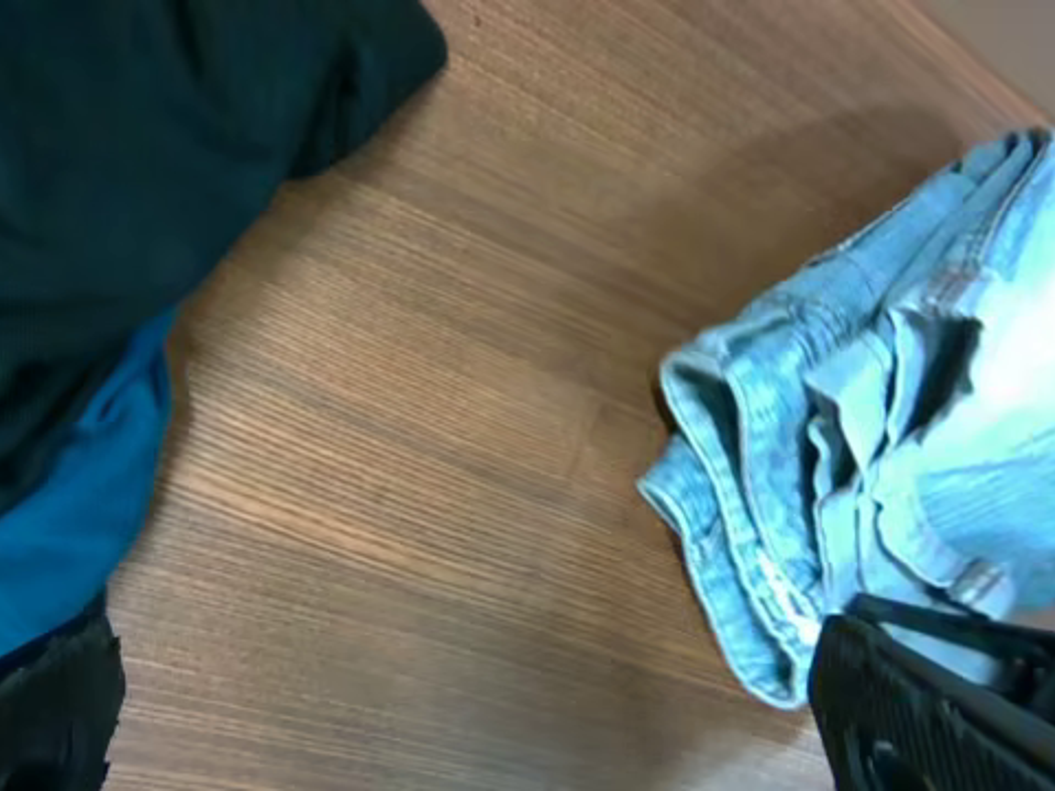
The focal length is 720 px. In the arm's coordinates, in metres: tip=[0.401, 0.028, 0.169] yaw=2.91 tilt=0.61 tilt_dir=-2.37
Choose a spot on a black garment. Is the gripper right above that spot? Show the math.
Black garment: pixel (34, 150)
Spot straight below the gripper: (296, 507)
Gap right in the picture ≈ -0.076 m
Gap up in the picture ≈ 0.099 m
Picture right, in the arm's axes = (cos(yaw), sin(yaw)) = (cos(2.91), sin(2.91)) = (-0.973, 0.230)
Picture up, in the arm's axes = (-sin(yaw), cos(yaw)) = (-0.230, -0.973)
Move = gap right · picture right + gap up · picture up = -0.076 · (-0.973, 0.230) + 0.099 · (-0.230, -0.973) = (0.051, -0.114) m
Target = tip + move = (0.401, 0.028) + (0.051, -0.114) = (0.452, -0.086) m
Length of the move = √(0.051² + (-0.114)²) = 0.125 m
Lined up (within 0.02 m)? 0.125 ≥ 0.02, so no
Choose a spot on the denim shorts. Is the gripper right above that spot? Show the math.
Denim shorts: pixel (946, 306)
Spot straight below the gripper: (296, 507)
Gap right in the picture ≈ 0.251 m
Gap up in the picture ≈ 0.083 m
Picture right, in the arm's axes = (cos(yaw), sin(yaw)) = (cos(2.91), sin(2.91)) = (-0.973, 0.230)
Picture up, in the arm's axes = (-sin(yaw), cos(yaw)) = (-0.230, -0.973)
Move = gap right · picture right + gap up · picture up = 0.251 · (-0.973, 0.230) + 0.083 · (-0.230, -0.973) = (-0.263, -0.023) m
Target = tip + move = (0.401, 0.028) + (-0.263, -0.023) = (0.138, 0.005) m
Length of the move = √((-0.263)² + (-0.023)²) = 0.264 m
Lined up (within 0.02 m)? 0.264 ≥ 0.02, so no
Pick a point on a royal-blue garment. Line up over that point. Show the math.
Royal-blue garment: pixel (18, 583)
Spot straight below the gripper: (296, 507)
Gap right in the picture ≈ -0.083 m
Gap up in the picture ≈ -0.017 m
Picture right, in the arm's axes = (cos(yaw), sin(yaw)) = (cos(2.91), sin(2.91)) = (-0.973, 0.230)
Picture up, in the arm's axes = (-sin(yaw), cos(yaw)) = (-0.230, -0.973)
Move = gap right · picture right + gap up · picture up = -0.083 · (-0.973, 0.230) + (-0.017) · (-0.230, -0.973) = (0.085, -0.003) m
Target = tip + move = (0.401, 0.028) + (0.085, -0.003) = (0.486, 0.025) m
Length of the move = √(0.085² + (-0.003)²) = 0.085 m
Lined up before the move (within 0.02 m)? 0.085 ≥ 0.02, so no
